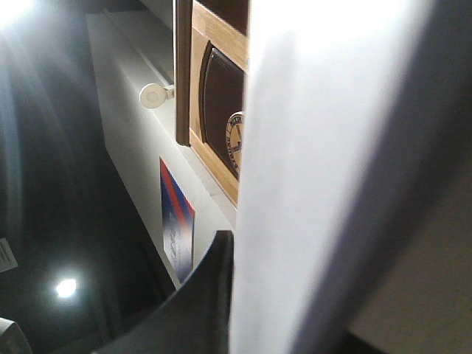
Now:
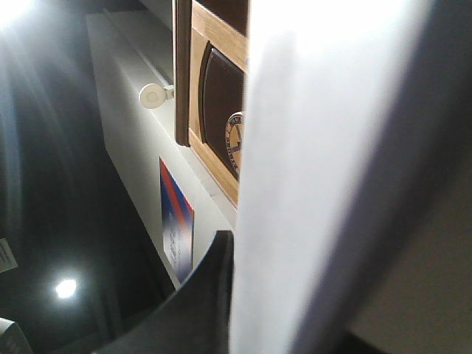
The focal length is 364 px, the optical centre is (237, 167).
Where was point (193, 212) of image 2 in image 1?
[193, 211]
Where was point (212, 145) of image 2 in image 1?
[213, 145]
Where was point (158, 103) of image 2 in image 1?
[158, 103]
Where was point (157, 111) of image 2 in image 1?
[157, 111]
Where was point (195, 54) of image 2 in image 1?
[196, 54]
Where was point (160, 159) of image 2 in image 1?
[160, 159]
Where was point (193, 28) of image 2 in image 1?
[194, 28]
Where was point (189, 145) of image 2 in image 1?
[189, 145]
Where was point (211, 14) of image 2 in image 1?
[211, 14]
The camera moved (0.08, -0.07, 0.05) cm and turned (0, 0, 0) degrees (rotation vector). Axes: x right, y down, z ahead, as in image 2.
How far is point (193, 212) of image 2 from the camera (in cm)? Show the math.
In image 1: (193, 211)
Lens distortion: small
Without the rotation = (193, 211) rotated by (0, 0, 0) degrees = (193, 211)
Shift in y = 211 − 212 = -1 px, too small to triangulate
Depth ≈ 153.0 cm
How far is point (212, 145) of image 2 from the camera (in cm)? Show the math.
In image 1: (213, 145)
Lens distortion: small
Without the rotation = (213, 145) rotated by (0, 0, 0) degrees = (213, 145)
Shift in x = 213 − 212 = 1 px, too small to triangulate
Depth ≈ 105.4 cm
